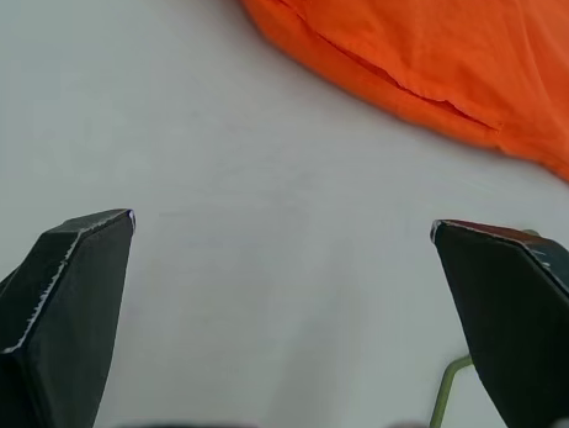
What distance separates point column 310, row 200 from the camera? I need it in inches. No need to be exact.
7

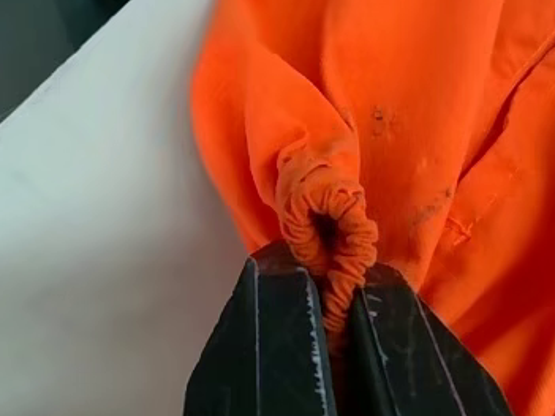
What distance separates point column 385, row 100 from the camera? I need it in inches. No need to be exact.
4

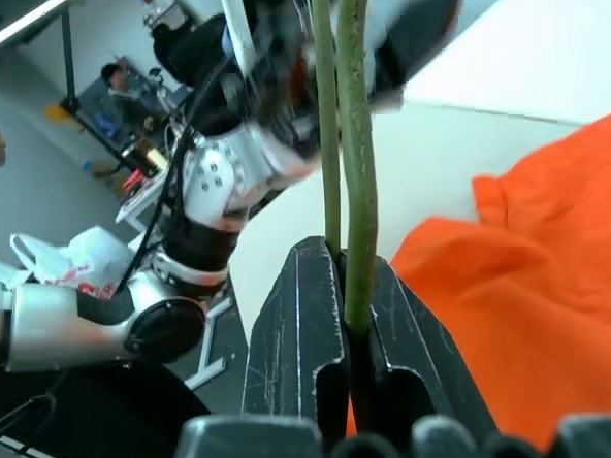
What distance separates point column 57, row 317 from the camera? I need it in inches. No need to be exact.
12

